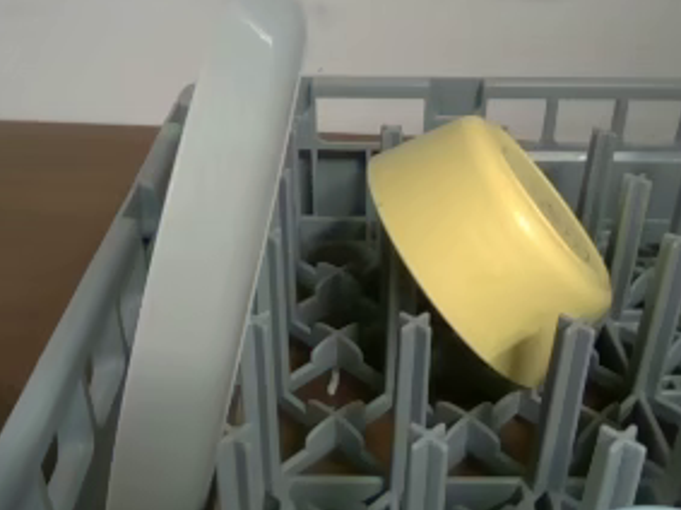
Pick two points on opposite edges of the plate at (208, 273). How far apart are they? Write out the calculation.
Real size ≈ 2.3 cm
Opposite edges: (153, 253), (256, 277)
Size in the image = √((256 - 153)² + (277 - 253)²) = 106 px
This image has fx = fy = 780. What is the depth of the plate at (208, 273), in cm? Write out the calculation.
Distance = focal length · real size / size in the image = 780 · 2.3 / 106 = 16.9 cm
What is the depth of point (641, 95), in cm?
44.5
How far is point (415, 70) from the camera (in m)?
0.60
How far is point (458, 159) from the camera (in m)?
0.30
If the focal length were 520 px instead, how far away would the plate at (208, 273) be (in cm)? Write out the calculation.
Distance = focal length · real size / size in the image = 520 · 2.3 / 106 = 11.3 cm
